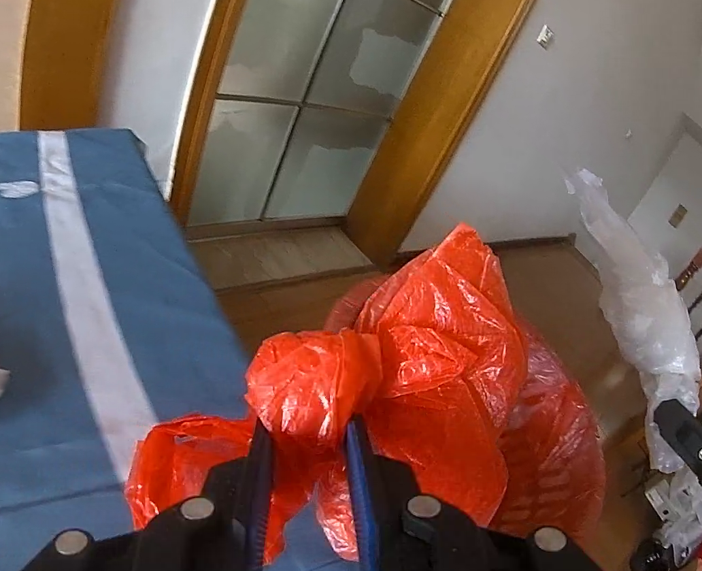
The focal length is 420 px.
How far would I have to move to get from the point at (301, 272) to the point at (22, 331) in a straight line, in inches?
about 55.9 inches
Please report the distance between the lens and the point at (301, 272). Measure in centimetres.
about 159.7 centimetres
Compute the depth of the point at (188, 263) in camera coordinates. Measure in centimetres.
about 27.4 centimetres
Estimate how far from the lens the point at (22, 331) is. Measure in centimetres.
about 17.8 centimetres
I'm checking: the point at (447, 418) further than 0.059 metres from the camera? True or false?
true
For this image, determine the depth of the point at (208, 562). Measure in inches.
about 2.2 inches
